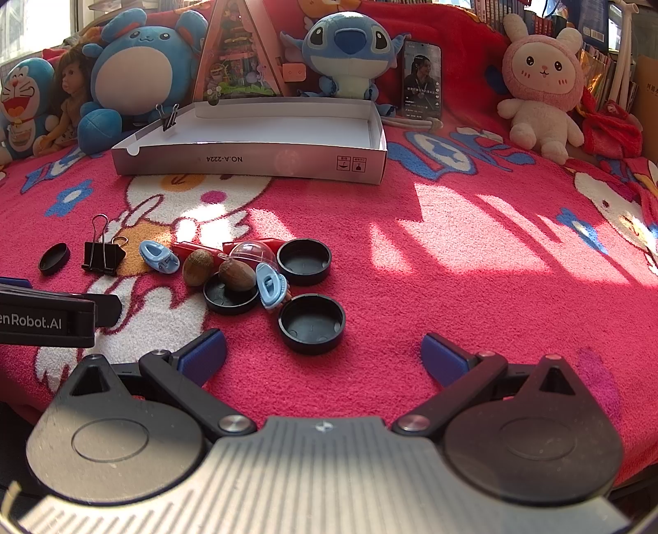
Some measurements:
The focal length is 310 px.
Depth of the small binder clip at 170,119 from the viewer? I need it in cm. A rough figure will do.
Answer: 37 cm
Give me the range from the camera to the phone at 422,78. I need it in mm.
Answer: 472 mm
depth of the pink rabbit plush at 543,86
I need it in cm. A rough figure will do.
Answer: 37 cm
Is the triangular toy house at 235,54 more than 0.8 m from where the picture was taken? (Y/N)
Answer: N
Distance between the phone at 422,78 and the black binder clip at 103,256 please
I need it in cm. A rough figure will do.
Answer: 56 cm
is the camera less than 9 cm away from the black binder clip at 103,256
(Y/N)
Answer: N
